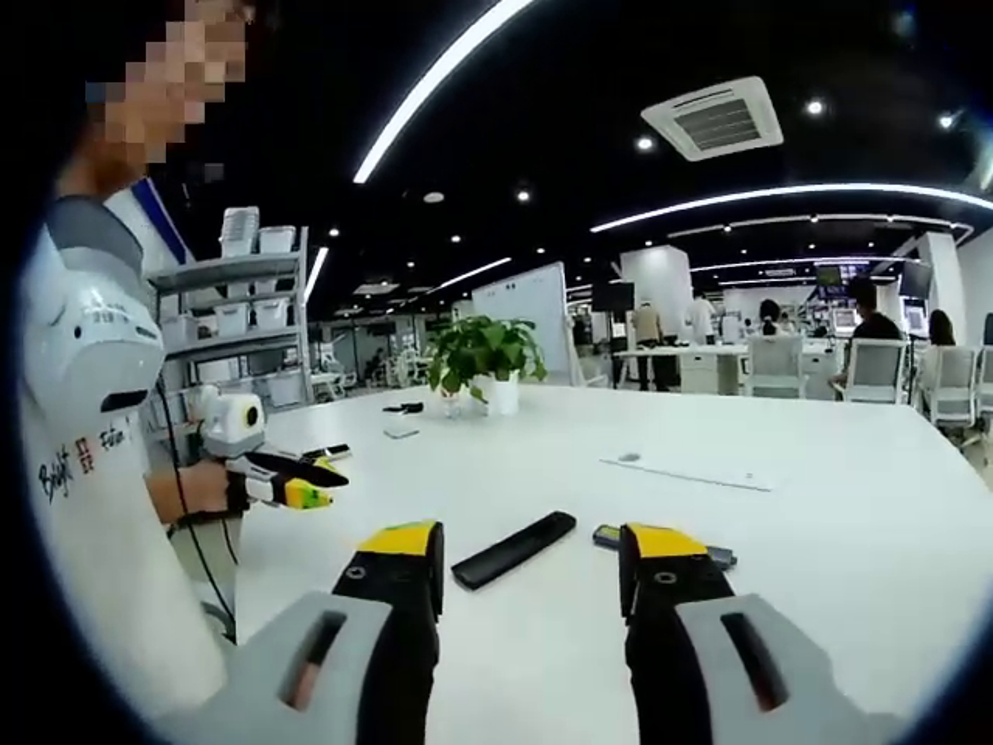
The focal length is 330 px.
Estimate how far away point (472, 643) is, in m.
0.18
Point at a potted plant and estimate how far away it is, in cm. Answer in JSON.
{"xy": [477, 348], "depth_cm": 85.8}
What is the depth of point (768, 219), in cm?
359.2
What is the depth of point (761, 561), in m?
0.21
